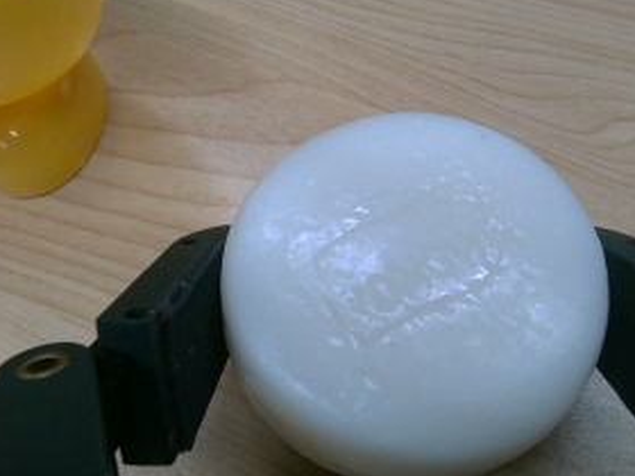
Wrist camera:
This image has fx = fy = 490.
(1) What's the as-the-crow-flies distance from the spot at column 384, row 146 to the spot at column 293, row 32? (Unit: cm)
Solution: 9.4 centimetres
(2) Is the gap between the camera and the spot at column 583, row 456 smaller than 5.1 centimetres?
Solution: no
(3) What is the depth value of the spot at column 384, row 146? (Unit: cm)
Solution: 8.0 centimetres
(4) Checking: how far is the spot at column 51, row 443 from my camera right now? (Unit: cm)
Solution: 5.3 centimetres
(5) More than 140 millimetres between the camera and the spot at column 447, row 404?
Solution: no
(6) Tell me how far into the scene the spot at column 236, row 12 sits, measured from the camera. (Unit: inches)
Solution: 6.5 inches
